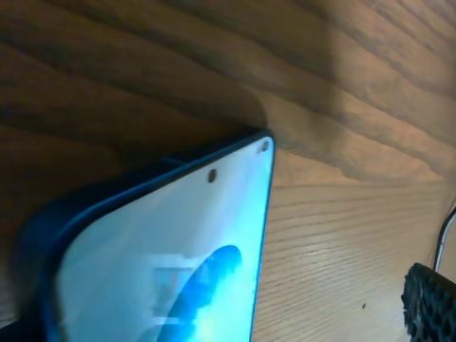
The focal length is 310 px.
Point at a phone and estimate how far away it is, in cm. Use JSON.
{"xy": [136, 261], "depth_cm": 7.6}
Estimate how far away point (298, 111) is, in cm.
11.2
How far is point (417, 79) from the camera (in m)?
0.151
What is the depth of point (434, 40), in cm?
14.7
